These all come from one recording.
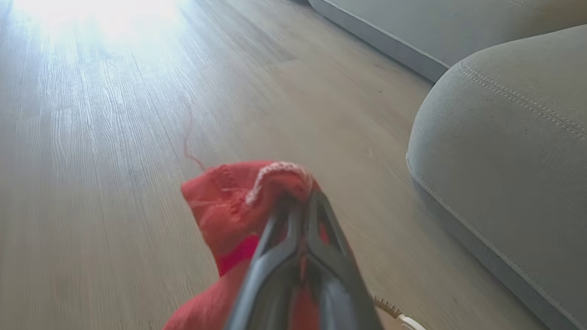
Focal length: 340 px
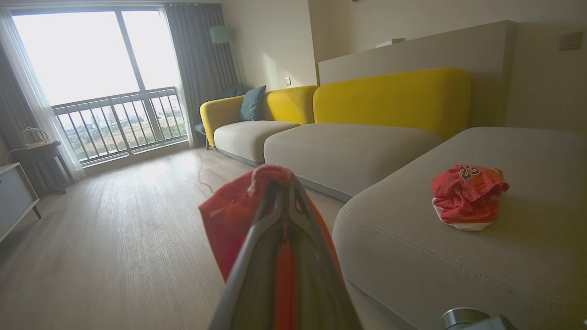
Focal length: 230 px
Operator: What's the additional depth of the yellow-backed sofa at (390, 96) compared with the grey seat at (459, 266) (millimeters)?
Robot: 996 mm.
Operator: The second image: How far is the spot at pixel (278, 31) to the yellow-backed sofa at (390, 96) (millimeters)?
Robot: My estimate is 1759 mm.
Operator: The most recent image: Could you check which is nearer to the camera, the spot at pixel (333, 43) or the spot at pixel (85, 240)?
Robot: The spot at pixel (85, 240) is closest.
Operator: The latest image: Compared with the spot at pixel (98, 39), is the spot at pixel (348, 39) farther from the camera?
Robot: No.
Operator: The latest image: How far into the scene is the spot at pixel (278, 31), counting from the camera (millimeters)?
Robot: Looks like 2577 mm.
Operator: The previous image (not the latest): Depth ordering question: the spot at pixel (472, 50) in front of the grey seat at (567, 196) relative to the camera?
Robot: No.
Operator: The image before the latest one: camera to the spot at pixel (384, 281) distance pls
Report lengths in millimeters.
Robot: Its depth is about 615 mm.
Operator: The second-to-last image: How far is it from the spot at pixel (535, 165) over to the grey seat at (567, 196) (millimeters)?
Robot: Roughly 52 mm.
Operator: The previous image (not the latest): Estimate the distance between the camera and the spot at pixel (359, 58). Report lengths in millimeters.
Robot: 1284 mm or so.
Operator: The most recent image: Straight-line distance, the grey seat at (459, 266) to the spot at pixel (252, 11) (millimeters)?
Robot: ~3315 mm
